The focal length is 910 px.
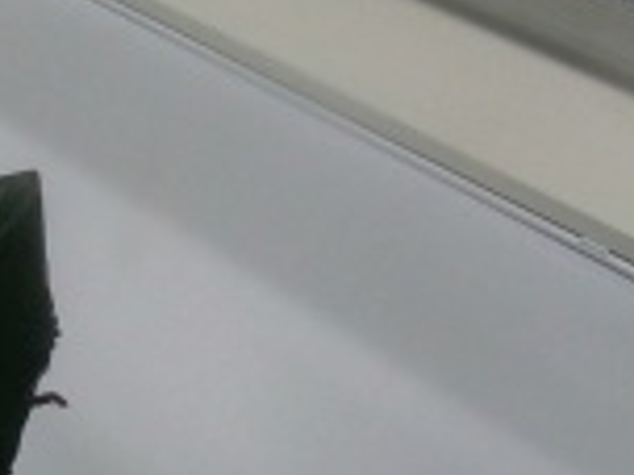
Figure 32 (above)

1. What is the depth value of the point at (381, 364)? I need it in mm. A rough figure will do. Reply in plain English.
It's 260 mm away.
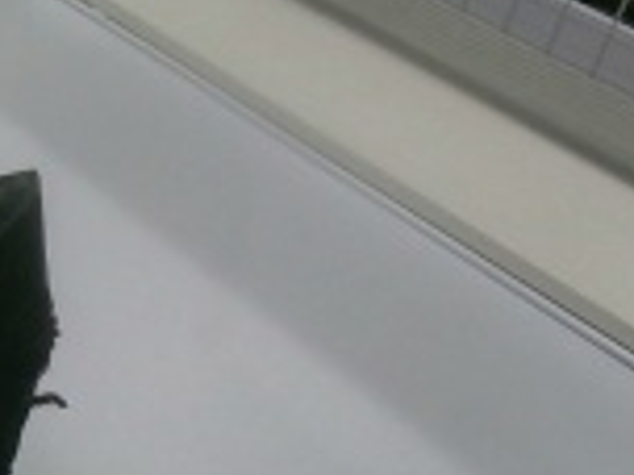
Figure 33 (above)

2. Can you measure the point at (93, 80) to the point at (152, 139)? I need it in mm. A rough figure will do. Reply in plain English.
Around 47 mm, point to point.
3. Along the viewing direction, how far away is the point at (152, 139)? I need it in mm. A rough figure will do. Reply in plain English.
It's 358 mm away.
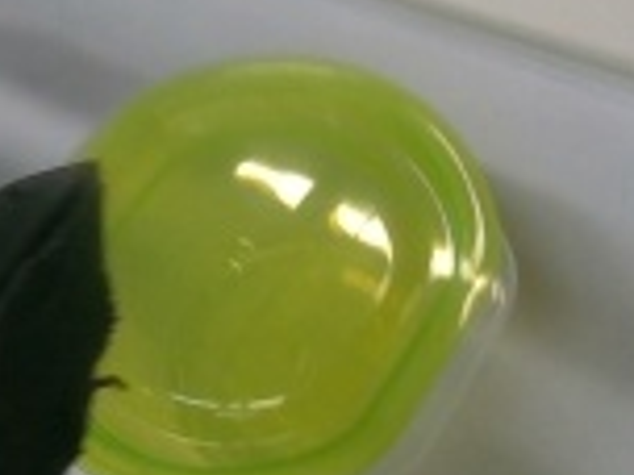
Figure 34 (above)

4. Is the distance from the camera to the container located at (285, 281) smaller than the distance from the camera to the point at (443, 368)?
no
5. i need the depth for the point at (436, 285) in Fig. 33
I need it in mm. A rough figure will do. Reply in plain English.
Estimated at 328 mm.
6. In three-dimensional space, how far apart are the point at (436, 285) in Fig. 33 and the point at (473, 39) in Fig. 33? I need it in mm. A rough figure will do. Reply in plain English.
I get 175 mm.
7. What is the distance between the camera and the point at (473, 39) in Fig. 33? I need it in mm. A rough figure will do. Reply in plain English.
453 mm or so.
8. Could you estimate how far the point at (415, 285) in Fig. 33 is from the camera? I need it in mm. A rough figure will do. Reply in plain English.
It's roughly 325 mm from the lens.
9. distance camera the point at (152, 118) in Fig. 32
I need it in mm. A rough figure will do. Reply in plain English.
It's about 326 mm away.
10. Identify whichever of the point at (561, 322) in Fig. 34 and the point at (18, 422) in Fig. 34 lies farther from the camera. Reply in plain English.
The point at (561, 322) in Fig. 34 is the farther one.
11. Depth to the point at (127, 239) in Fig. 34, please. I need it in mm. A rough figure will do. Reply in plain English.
Roughly 211 mm.
